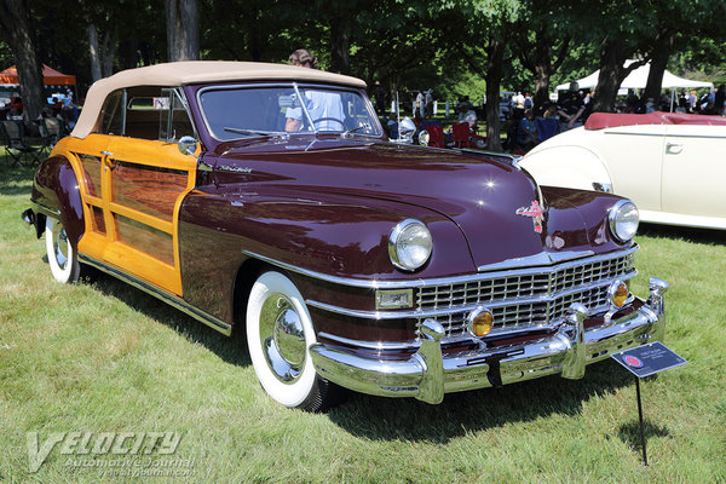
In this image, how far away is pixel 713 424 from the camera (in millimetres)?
3064

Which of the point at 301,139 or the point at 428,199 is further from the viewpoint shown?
the point at 301,139

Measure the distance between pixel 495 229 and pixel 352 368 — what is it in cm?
91

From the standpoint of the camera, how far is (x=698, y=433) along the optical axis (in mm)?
2945

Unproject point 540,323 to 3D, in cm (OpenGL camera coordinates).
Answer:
(82, -38, -297)

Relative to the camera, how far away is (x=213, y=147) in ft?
12.5

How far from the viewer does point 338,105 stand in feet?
14.4

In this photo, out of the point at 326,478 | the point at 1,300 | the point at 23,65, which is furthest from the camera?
the point at 23,65

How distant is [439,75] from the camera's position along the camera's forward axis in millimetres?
37688

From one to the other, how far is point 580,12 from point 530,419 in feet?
34.1

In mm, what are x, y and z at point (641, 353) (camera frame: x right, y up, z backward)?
(1217, -488, -2805)

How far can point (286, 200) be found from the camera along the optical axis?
3.21m

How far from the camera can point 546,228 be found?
123 inches

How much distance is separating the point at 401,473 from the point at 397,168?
1.48 metres

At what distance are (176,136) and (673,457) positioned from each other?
331cm

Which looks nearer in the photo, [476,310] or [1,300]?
[476,310]

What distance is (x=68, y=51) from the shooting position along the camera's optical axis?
41656 millimetres

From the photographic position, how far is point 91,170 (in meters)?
4.92

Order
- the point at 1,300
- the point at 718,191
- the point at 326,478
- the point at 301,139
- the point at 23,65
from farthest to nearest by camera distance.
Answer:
the point at 23,65 → the point at 718,191 → the point at 1,300 → the point at 301,139 → the point at 326,478

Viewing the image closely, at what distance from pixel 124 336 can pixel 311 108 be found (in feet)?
6.27

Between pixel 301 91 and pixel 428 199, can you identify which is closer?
pixel 428 199

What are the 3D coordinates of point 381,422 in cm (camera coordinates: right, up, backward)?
(9, -86, -307)

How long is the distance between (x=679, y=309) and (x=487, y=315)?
250 centimetres
